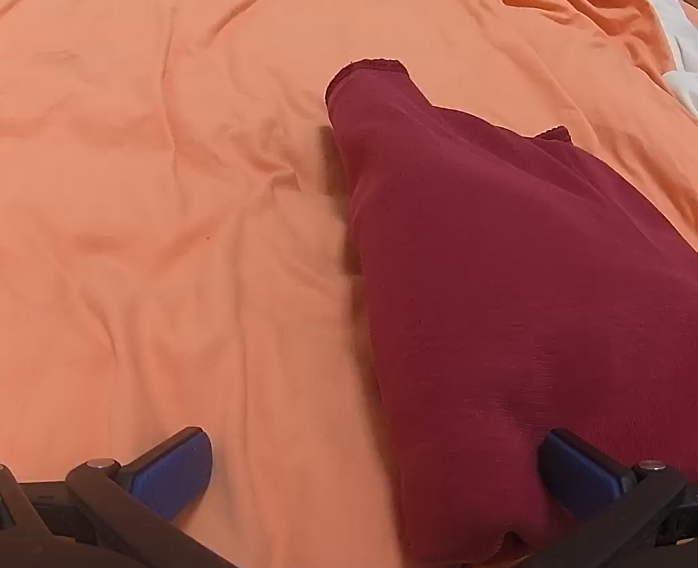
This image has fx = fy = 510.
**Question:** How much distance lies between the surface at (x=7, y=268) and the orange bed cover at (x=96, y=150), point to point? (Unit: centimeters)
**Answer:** 10.7 cm

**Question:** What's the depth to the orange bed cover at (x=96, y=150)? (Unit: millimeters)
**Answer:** 275 mm

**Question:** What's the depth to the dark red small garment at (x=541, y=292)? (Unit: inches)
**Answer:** 6.9 in

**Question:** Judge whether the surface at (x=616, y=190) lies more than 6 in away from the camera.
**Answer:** yep

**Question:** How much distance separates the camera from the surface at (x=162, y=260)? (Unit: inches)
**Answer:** 9.2 in

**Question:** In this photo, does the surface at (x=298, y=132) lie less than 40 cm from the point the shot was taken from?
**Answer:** yep

